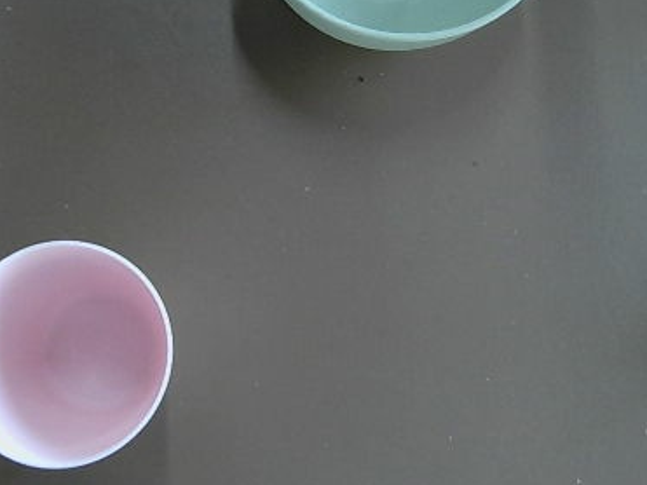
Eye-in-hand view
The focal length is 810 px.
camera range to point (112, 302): 0.35 m.
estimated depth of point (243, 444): 0.35 m.
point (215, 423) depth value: 0.35 m.
